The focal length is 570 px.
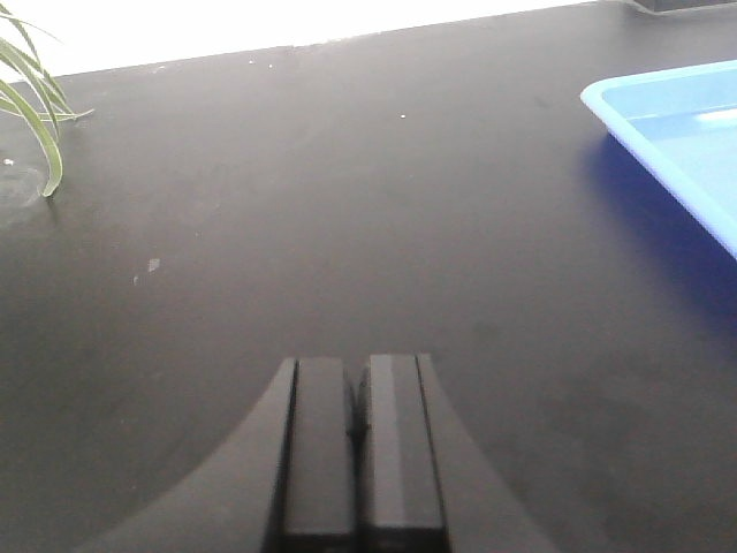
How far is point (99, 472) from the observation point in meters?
0.26

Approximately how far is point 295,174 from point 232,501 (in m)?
0.42

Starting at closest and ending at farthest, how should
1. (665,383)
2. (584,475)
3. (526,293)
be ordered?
(584,475), (665,383), (526,293)

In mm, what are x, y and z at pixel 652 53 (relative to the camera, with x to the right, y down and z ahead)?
(298, -203, 578)

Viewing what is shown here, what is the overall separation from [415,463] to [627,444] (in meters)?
0.19

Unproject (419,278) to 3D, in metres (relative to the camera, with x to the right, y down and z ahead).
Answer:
(0.037, 0.015, 0.342)

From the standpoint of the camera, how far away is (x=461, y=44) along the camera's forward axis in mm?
684

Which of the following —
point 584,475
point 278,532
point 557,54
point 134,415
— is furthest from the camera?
point 557,54

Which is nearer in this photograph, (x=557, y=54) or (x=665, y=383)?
(x=665, y=383)

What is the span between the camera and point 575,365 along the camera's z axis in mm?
273

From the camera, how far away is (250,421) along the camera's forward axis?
9.0 cm

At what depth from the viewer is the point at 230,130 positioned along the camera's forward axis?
565 mm

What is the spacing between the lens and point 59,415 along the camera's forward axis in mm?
291

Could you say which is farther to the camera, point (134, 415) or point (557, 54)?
point (557, 54)

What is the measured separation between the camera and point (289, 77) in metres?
0.67

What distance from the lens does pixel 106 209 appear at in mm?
465

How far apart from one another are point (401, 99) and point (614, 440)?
41.2 cm

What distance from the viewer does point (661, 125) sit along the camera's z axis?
44.8 centimetres

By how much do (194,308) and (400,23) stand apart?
0.56 meters

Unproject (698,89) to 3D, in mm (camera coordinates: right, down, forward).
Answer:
(269, -130, 452)

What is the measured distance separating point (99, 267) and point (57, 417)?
0.13 m

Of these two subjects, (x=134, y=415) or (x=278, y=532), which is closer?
(x=278, y=532)

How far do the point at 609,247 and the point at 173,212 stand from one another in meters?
0.32
